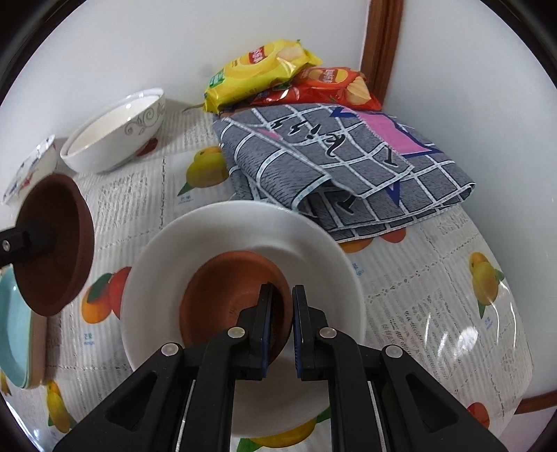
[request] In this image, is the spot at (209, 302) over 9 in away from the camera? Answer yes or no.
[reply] No.
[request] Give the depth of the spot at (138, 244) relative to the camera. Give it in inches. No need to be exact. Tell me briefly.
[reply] Roughly 7 in from the viewpoint.
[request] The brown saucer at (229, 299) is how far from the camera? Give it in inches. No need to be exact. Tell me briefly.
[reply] Depth: 5 in.
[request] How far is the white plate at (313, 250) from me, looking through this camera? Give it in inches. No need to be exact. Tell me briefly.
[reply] Maybe 5 in.
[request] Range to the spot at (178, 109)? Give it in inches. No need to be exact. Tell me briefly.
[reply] That's 13 in.
